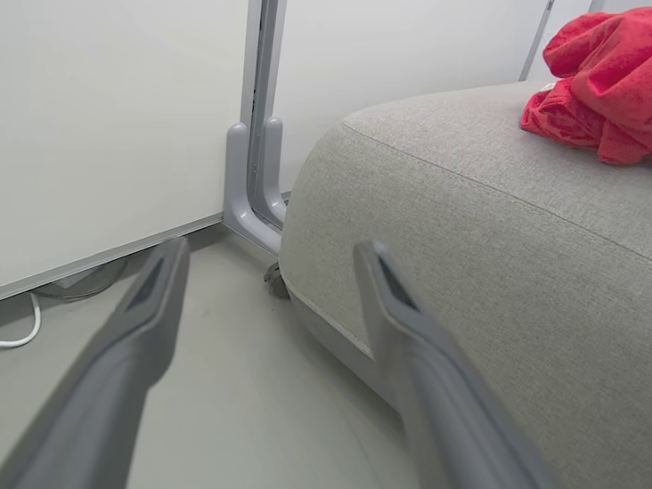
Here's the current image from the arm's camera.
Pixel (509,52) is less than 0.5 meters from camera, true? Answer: no
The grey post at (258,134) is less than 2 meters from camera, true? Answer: yes
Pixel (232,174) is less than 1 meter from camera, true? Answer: yes
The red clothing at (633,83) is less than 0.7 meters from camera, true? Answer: yes
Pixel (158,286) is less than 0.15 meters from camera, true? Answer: yes
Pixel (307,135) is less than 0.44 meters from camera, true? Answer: no
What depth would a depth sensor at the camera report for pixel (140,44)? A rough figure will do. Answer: 0.51 meters
